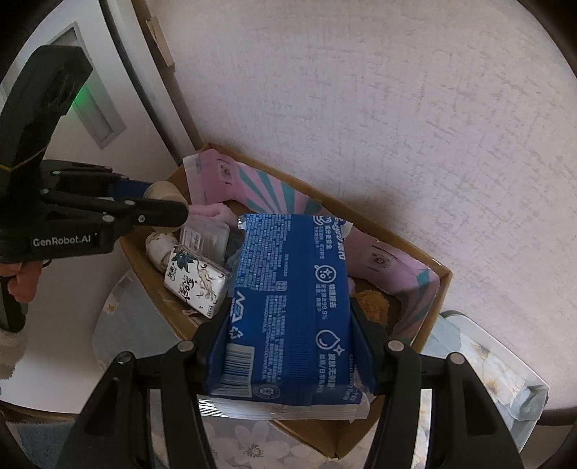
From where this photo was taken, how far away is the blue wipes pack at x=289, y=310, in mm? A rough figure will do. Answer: approximately 99mm
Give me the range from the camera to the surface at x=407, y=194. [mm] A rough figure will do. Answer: approximately 184mm
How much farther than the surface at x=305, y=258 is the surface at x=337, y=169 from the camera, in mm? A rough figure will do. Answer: approximately 106mm
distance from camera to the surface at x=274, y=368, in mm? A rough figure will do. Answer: approximately 81mm
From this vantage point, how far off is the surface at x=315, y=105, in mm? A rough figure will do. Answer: approximately 178mm
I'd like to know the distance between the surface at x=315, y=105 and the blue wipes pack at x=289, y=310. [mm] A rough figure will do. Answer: approximately 181mm
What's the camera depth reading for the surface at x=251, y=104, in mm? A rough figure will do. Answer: approximately 226mm
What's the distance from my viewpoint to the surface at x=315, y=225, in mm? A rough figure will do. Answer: approximately 134mm
